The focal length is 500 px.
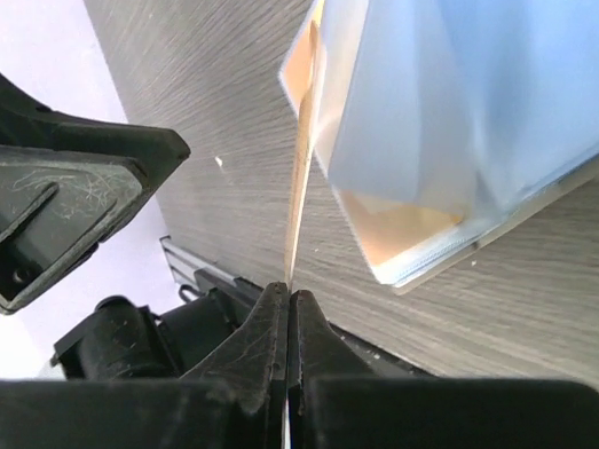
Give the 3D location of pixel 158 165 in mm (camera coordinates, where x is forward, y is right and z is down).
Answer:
(204, -58, -24)

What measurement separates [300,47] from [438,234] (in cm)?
9.8

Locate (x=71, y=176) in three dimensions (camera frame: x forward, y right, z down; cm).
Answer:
(18.0, -8.3, -1.7)

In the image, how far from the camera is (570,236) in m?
0.126

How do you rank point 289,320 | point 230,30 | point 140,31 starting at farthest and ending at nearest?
1. point 140,31
2. point 230,30
3. point 289,320

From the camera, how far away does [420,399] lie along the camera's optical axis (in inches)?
1.33

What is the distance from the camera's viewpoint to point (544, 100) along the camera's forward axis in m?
0.116

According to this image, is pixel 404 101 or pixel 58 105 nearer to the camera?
pixel 404 101

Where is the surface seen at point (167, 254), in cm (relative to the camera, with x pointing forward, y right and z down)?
(72.8, -19.3, 4.5)

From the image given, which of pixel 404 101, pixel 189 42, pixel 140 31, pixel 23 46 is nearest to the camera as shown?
pixel 404 101

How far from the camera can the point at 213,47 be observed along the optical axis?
291 millimetres

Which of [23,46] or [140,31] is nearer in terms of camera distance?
[140,31]

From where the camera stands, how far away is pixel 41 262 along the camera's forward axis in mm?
200

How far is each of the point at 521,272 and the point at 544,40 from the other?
65mm

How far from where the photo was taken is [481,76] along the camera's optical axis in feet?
0.423

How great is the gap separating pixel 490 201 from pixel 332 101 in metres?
0.072

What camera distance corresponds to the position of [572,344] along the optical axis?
13.7cm

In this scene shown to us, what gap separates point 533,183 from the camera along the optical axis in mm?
124

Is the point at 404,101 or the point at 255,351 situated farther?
the point at 404,101

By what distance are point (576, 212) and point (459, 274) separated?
5.4cm

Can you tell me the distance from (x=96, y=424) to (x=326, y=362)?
61mm

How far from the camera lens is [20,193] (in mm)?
188

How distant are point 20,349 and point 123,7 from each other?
47.3 centimetres
